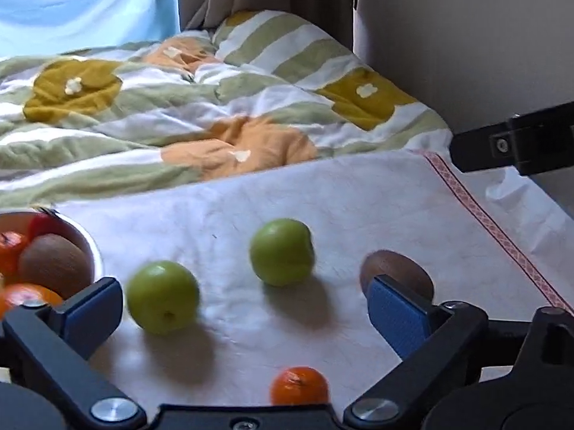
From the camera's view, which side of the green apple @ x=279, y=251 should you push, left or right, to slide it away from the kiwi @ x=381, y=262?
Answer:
right
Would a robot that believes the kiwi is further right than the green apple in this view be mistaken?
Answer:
no
